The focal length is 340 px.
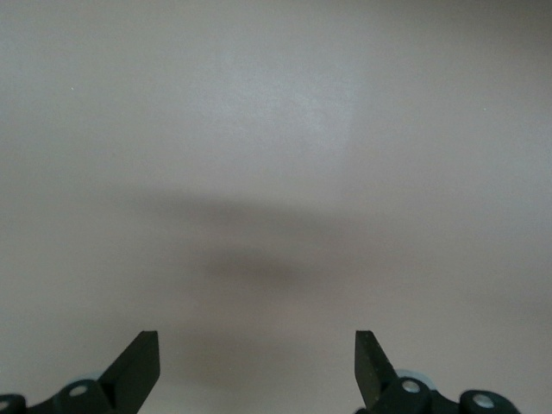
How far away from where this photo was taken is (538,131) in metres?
0.473

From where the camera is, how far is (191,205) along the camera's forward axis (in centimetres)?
47.9

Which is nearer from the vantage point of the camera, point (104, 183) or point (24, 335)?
point (104, 183)

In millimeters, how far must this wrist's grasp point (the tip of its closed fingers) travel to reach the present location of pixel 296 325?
372

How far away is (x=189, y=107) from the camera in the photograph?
1.489ft

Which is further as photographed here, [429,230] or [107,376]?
[429,230]

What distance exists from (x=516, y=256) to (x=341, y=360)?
0.312 metres

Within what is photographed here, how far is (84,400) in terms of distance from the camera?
9.9cm

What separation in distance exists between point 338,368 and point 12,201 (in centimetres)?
54.4

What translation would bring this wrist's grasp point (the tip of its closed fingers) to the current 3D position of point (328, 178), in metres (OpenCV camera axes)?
(0.081, -0.108, 0.313)

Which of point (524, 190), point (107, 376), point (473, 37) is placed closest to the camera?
point (107, 376)

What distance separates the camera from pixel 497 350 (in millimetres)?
535

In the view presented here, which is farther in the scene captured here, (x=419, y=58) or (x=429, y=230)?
(x=429, y=230)

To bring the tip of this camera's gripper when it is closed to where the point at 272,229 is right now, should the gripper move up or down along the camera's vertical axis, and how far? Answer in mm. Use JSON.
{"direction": "up", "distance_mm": 34}

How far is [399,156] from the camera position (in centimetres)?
47.3

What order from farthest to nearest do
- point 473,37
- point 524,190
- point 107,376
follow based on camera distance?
point 524,190 → point 473,37 → point 107,376

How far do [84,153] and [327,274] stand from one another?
38.6 centimetres

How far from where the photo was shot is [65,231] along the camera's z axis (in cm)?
47.8

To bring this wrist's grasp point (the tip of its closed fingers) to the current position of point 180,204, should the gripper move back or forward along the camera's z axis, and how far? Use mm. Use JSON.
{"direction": "forward", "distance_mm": 314}

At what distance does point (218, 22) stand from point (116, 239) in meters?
0.330

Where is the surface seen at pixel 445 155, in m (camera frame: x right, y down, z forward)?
(0.238, -0.079, 0.475)

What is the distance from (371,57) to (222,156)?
24.3cm

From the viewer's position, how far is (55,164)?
46.0cm

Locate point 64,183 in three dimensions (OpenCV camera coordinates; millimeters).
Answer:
(-301, -39, 465)

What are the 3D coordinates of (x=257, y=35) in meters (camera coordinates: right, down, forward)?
(-0.028, -0.230, 0.438)

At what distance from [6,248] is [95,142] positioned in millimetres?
206

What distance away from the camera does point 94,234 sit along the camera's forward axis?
1.575 ft
